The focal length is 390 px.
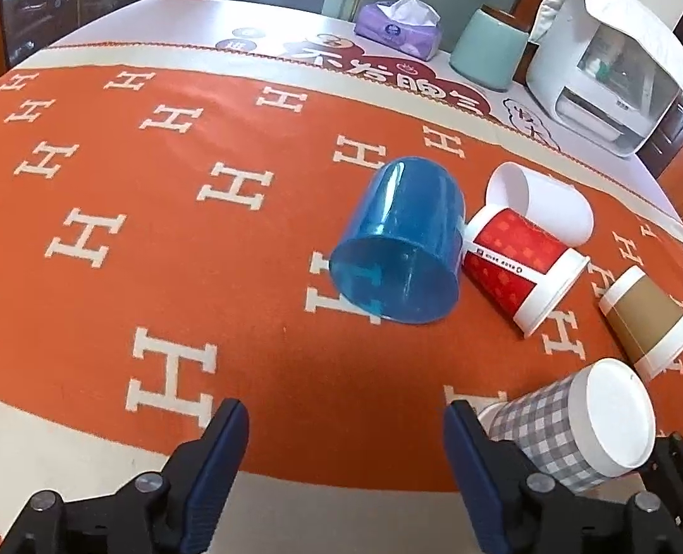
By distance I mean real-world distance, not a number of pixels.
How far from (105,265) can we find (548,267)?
278mm

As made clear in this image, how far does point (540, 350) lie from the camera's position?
258 millimetres

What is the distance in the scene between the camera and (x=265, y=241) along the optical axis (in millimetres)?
254

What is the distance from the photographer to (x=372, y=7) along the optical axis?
565 mm

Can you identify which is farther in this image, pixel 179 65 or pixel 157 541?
pixel 179 65

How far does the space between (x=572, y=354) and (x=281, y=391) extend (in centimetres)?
22.5

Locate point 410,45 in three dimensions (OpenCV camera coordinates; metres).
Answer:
(0.116, -0.401, 0.578)

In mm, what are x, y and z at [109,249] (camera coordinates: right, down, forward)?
(-149, -20, 219)

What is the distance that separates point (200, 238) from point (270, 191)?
7.0 cm

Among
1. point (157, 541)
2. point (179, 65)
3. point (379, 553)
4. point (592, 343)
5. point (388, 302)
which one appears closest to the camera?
point (157, 541)

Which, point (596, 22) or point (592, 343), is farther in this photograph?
point (596, 22)

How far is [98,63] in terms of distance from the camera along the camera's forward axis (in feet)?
1.199

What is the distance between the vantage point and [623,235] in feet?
1.364

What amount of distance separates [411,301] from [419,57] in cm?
54.8

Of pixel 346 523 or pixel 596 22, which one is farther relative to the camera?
pixel 596 22

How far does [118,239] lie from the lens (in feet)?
0.740

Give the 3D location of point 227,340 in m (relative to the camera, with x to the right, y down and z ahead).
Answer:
(-0.062, 0.034, 0.205)

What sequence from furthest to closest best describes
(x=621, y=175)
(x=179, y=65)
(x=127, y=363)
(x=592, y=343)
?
(x=621, y=175) > (x=179, y=65) > (x=592, y=343) > (x=127, y=363)

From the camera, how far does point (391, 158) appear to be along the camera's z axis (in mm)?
354

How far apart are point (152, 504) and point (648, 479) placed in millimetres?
231

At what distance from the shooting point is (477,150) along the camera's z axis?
42.0 cm

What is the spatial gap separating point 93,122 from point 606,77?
776 millimetres

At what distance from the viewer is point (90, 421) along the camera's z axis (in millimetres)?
156
